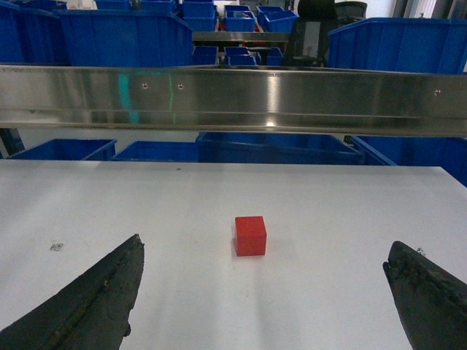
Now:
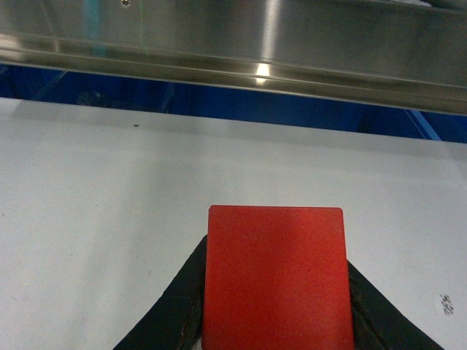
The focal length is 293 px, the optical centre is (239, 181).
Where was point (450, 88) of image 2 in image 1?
[388, 120]
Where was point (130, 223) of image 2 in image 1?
[180, 217]
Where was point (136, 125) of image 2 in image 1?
[178, 169]
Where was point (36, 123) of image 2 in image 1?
[111, 171]
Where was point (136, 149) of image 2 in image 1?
[179, 181]
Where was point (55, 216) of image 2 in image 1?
[128, 215]
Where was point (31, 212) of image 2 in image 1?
[112, 214]
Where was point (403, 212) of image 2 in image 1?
[379, 207]
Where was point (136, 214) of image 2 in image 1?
[183, 213]
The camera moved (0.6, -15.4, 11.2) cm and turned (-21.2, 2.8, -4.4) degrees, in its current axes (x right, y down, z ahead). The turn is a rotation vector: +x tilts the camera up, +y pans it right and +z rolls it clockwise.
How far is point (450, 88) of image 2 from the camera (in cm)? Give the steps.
Match in image 1: (388, 120)
Lens distortion: small
Corrected for the turn = (388, 120) rotated by (21.2, -2.8, 4.4) degrees = (401, 8)
Parallax in y = 8 - 88 = -80 px
Pixels from centre = 8 - 181 = -173 px
Depth = (focal length · move down - pixels from centre · move ahead) / parallax = (293 · (-15.4) - (-173) · 11.2) / (-80) = (-4512.2 - (-1937.6)) / (-80) = -2574.6 / (-80) = 32.2 cm
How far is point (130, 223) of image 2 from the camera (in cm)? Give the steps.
Match in image 1: (180, 217)
Lens distortion: small
Corrected for the turn = (180, 217) rotated by (21.2, -2.8, 4.4) degrees = (165, 101)
Parallax in y = 101 - 223 = -122 px
Pixels from centre = 101 - 181 = -80 px
Depth = (focal length · move down - pixels from centre · move ahead) / parallax = (293 · (-15.4) - (-80) · 11.2) / (-122) = (-4512.2 - (-896)) / (-122) = -3616.2 / (-122) = 29.6 cm
